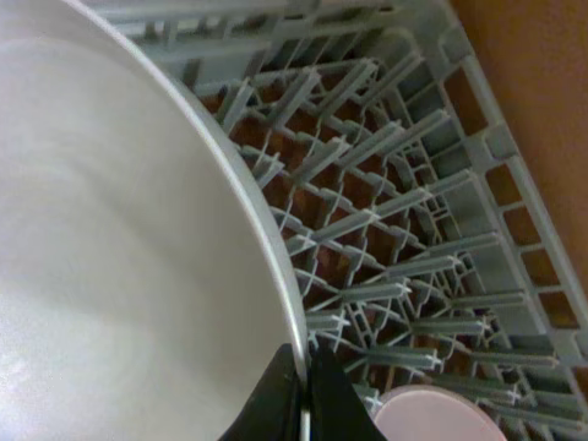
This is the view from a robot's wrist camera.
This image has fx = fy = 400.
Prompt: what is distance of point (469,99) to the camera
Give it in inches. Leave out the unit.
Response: 14.1

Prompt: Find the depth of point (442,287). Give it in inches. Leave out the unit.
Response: 14.9

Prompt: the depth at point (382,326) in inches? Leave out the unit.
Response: 13.3

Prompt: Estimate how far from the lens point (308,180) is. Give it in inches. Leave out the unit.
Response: 13.4

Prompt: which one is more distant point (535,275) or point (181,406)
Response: point (535,275)

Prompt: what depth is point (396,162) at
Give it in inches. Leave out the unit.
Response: 15.7

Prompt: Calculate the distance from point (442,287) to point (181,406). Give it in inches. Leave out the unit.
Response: 12.5

